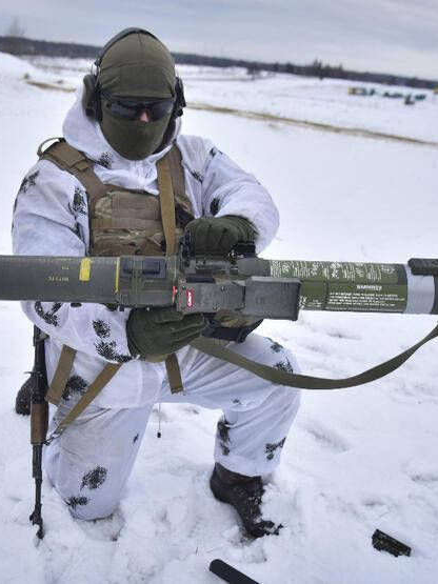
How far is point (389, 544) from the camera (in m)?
2.320
